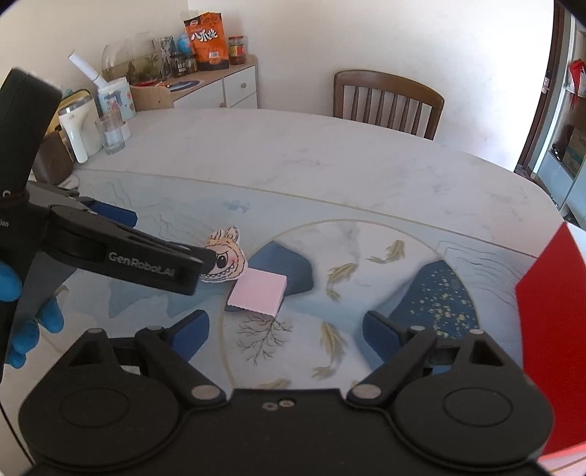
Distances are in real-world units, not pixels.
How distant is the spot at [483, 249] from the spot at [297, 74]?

109 centimetres

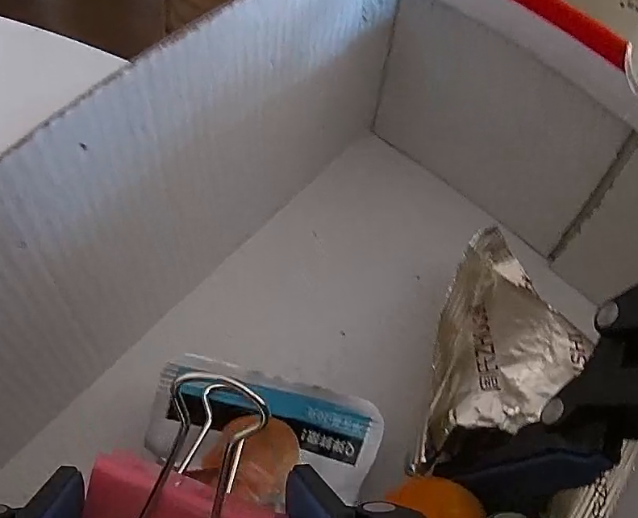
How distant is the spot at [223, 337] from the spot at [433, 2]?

15 centimetres

